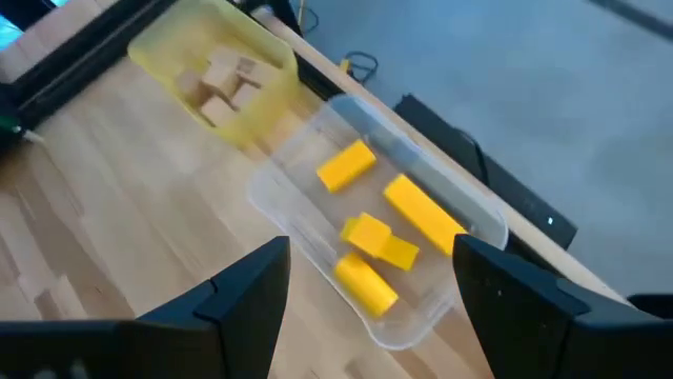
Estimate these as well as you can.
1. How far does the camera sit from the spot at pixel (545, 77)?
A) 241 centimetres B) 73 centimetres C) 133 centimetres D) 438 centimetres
C
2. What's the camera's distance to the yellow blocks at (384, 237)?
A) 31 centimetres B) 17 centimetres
A
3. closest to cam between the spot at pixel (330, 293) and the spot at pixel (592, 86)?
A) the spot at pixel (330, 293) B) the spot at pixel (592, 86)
A
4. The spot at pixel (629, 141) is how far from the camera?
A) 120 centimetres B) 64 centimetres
A
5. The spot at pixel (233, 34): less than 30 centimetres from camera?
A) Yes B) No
B
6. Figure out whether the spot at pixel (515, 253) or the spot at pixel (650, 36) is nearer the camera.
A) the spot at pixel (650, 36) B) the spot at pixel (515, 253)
B
